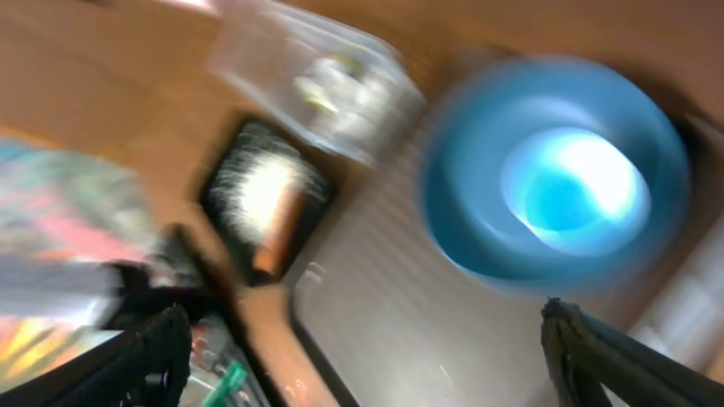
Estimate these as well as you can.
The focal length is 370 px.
the surface at 611,162 distance to camera = 245 millimeters
the surface at 370,61 distance to camera = 473 millimeters
the surface at 670,258 distance to camera = 278 millimeters
the surface at 244,310 distance to camera = 541 millimeters
